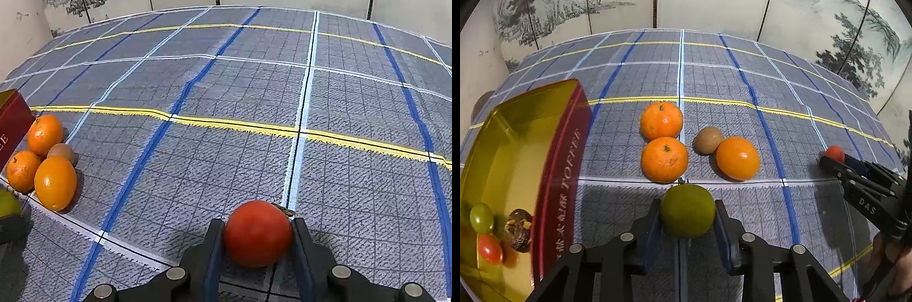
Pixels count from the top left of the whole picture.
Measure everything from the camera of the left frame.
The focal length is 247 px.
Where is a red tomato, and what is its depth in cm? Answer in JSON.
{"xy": [259, 234], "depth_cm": 10.0}
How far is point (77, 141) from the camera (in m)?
0.18
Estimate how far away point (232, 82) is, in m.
0.22
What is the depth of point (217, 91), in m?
0.21
